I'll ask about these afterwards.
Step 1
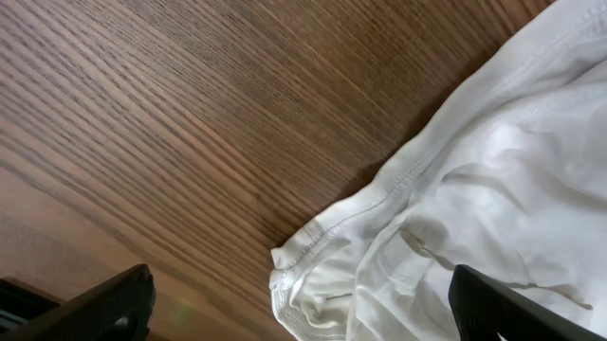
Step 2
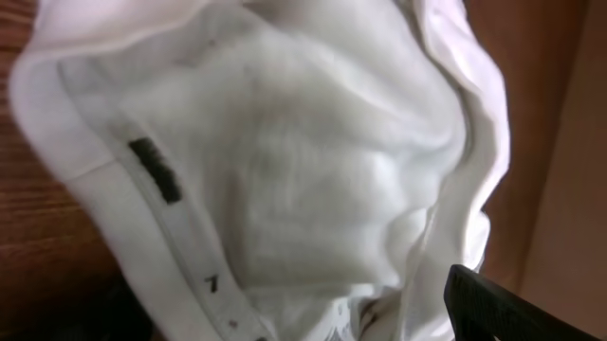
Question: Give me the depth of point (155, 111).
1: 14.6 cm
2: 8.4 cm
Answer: 2: 8.4 cm

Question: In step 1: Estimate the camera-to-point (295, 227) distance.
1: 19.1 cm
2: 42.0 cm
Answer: 1: 19.1 cm

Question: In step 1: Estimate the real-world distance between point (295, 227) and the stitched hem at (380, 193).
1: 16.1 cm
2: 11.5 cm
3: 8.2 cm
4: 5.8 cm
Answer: 4: 5.8 cm

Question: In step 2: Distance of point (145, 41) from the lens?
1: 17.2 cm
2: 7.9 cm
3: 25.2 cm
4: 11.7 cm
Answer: 2: 7.9 cm

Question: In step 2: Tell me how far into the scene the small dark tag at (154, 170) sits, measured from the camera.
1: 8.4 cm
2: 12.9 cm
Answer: 1: 8.4 cm

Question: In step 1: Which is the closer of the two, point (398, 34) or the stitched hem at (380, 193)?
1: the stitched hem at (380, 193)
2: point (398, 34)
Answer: 2: point (398, 34)

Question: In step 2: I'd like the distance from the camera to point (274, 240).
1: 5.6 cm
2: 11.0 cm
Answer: 2: 11.0 cm

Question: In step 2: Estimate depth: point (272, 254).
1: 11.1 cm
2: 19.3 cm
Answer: 1: 11.1 cm

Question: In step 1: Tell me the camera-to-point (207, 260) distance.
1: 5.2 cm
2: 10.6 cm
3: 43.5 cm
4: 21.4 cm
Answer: 4: 21.4 cm

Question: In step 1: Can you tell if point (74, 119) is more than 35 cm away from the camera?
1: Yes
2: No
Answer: 2: No

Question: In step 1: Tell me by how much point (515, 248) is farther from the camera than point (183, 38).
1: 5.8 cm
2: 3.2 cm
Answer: 2: 3.2 cm

